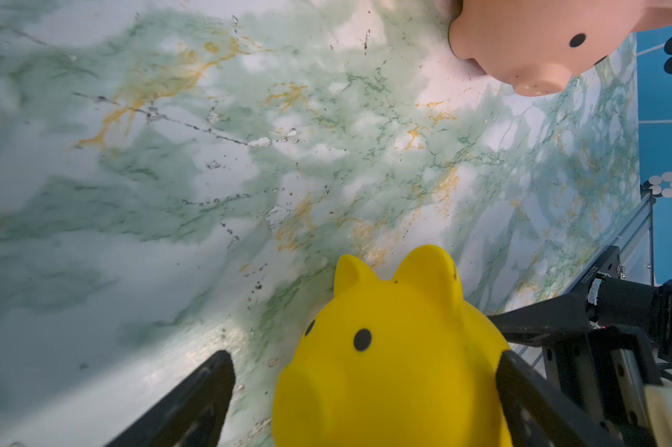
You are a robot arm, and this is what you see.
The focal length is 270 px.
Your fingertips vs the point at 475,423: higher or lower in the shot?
Higher.
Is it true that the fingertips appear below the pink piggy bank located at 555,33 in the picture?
Yes.
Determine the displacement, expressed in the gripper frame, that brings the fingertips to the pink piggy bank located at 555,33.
4.3 inches to the right, then 4.0 inches up, then 4.6 inches forward.
